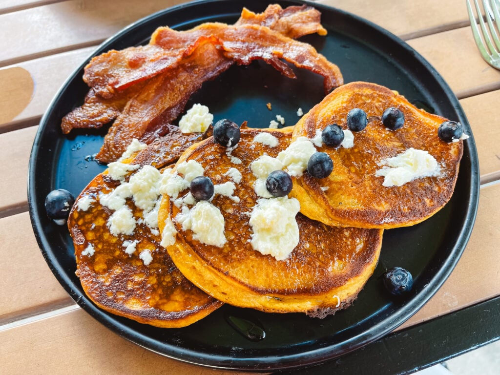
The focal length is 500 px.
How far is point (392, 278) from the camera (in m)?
0.264
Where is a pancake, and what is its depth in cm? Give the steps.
Pixel: (236, 255)
Opposite edges: (164, 174), (356, 296)
Size in the image = √((356 - 164)² + (296 - 174)²) = 227 px
Actual size ≈ 11.5 cm
Distance from the camera = focal length × actual size / size in the image = 500 × 11.5 / 227 = 25.3 cm
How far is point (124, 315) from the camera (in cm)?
24.9
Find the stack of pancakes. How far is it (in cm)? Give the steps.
Pixel: (236, 259)
Opposite edges: (83, 283), (461, 151)
Size in the image = √((461 - 83)² + (283 - 151)²) = 400 px
Actual size ≈ 20.9 cm
Distance from the camera = focal length × actual size / size in the image = 500 × 20.9 / 400 = 26.1 cm
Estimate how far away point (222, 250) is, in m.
0.249
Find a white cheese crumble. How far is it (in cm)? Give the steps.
Pixel: (407, 167)
Opposite edges: (375, 174), (436, 161)
Size in the image = √((436 - 375)² + (174 - 161)²) = 62 px
Actual size ≈ 3.4 cm
Distance from the camera = focal length × actual size / size in the image = 500 × 3.4 / 62 = 27.4 cm
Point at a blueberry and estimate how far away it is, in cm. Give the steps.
Pixel: (59, 205)
Opposite edges: (57, 223), (61, 189)
Size in the image = √((61 - 57)² + (223 - 189)²) = 34 px
Actual size ≈ 2.0 cm
Distance from the camera = focal length × actual size / size in the image = 500 × 2.0 / 34 = 29.4 cm
